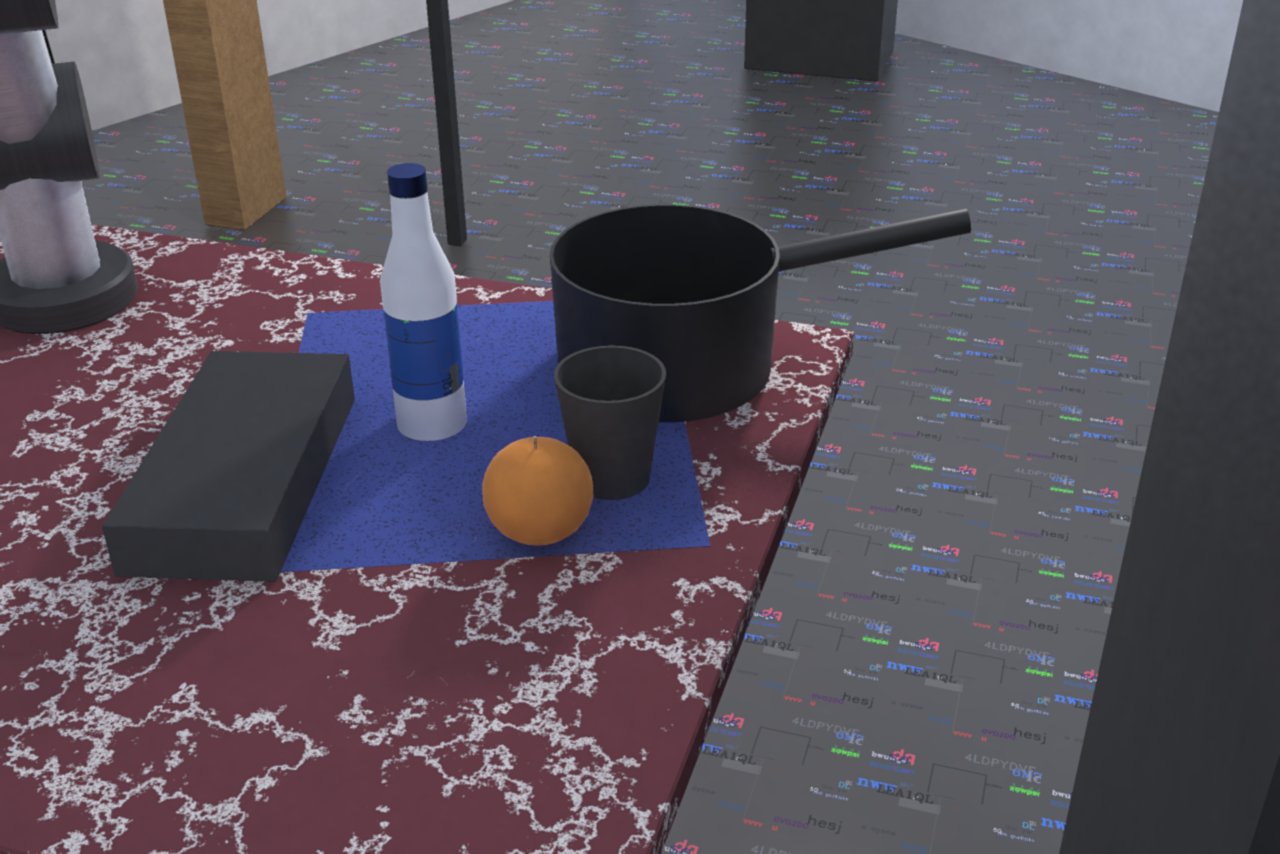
farther from camera: the box @ column 232, row 469 or the pot @ column 696, row 267?
pot
farther from camera: the point at column 617, row 288 or the bottle @ column 421, row 316?
point at column 617, row 288
farther from camera: the point at column 2, row 621 or the point at column 899, row 553?
point at column 899, row 553
farther from camera: the point at column 1159, row 452 or the point at column 511, row 615?
point at column 1159, row 452
